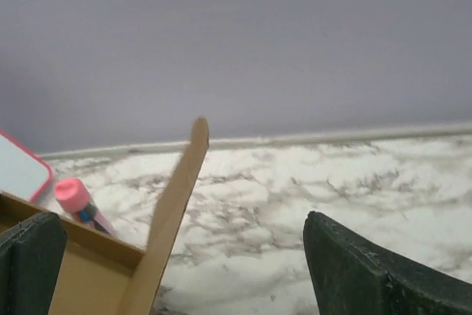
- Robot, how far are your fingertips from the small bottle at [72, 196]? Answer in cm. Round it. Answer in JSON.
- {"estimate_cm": 45}
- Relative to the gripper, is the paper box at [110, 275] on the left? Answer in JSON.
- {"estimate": true}
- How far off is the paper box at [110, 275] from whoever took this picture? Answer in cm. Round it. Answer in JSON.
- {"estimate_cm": 52}
